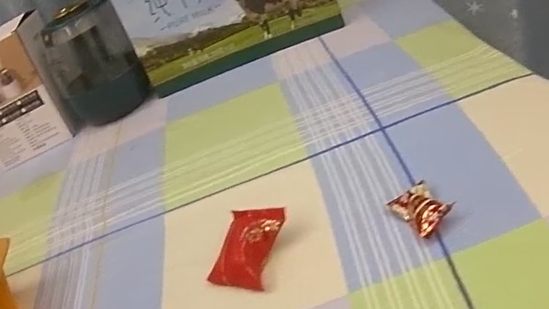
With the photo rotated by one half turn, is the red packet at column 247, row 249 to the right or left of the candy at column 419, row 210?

Right

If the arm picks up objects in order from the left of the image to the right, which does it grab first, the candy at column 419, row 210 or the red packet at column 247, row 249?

The red packet

